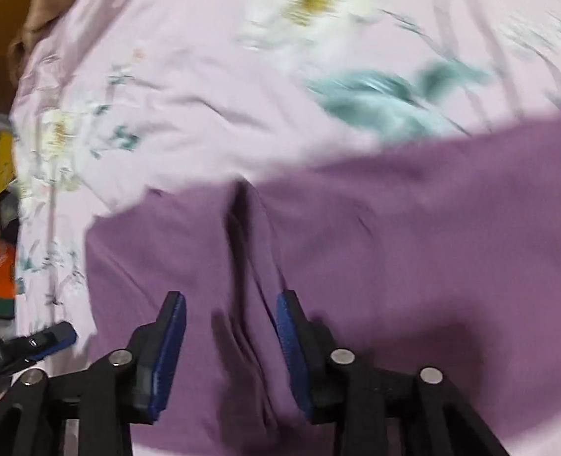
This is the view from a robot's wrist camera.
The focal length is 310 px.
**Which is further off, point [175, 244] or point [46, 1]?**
Point [46, 1] is further away.

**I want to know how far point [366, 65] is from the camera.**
7.1 in or so.

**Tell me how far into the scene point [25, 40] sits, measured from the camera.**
The depth is 15.0 in.

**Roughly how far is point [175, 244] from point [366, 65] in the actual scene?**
I'd say 7.1 in.

